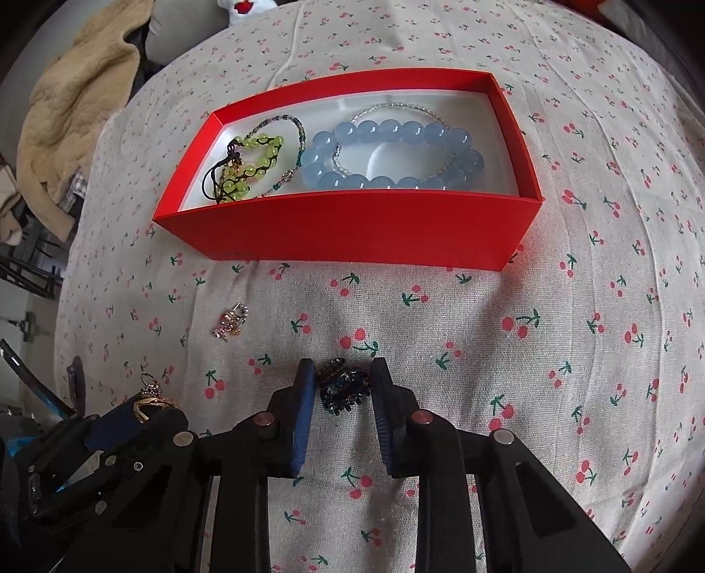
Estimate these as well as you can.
Question: To reach the black jewelled clip at (x=343, y=385), which way would the red box at (x=463, y=229) need to slide across the image, right or left?
[a] right
[b] left
Answer: b

Question: Is the black jewelled clip at (x=343, y=385) narrow enough to fit between fingers with a 2 inches opening?
[a] Yes
[b] No
Answer: a

Question: In the wrist camera image, which vertical direction is the black jewelled clip at (x=343, y=385) from the red box at (x=463, y=229)? Select down or up.
[a] down
[b] up
Answer: a

